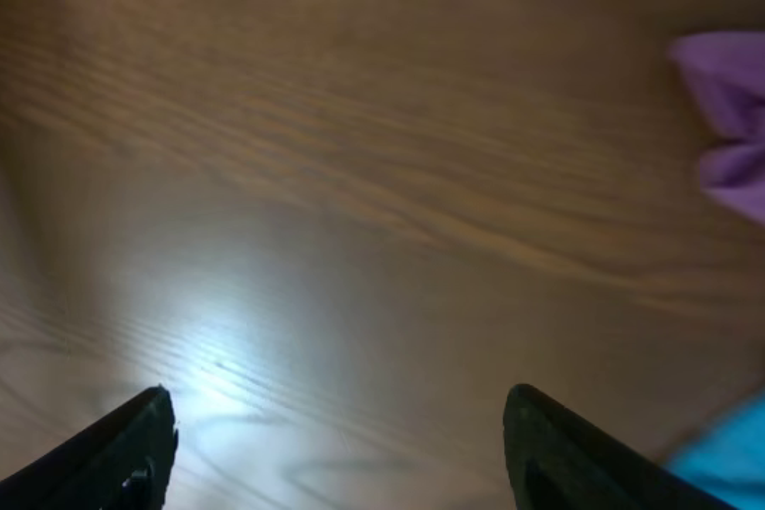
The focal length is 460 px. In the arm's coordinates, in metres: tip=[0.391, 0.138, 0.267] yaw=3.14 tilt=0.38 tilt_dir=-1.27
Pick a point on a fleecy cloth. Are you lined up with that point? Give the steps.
Fleecy cloth: pixel (735, 63)
Where the gripper would land: (375, 275)
Offset right in the image: about 0.236 m
Offset up in the image: about 0.147 m
Image right, in the arm's axes = (cos(yaw), sin(yaw)) = (cos(3.14), sin(3.14)) = (-1.000, 0.002)
Image up, in the arm's axes = (-sin(yaw), cos(yaw)) = (-0.002, -1.000)
Move = offset right * image right + offset up * image up = 0.236 * (-1.000, 0.002) + 0.147 * (-0.002, -1.000) = (-0.236, -0.147) m
New position = tip + move = (0.391, 0.138) + (-0.236, -0.147) = (0.155, -0.009) m
Length of the move = sqrt((-0.236)^2 + (-0.147)^2) = 0.278 m
Lined up (within 0.02 m)? 0.278 >= 0.02, so no
